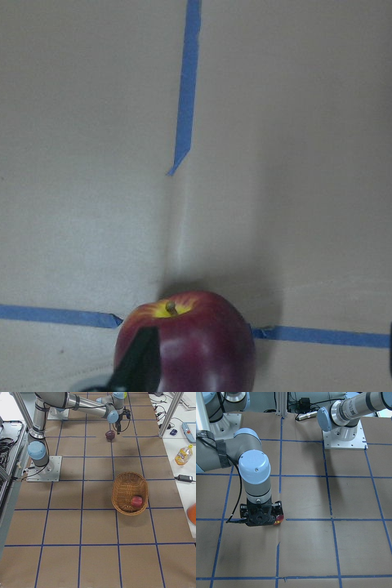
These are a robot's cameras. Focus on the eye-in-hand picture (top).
gripper-frame offset to the apple seen at (189,343)?
It needs 1.6 inches left, 0.9 inches down and 1.3 inches forward.
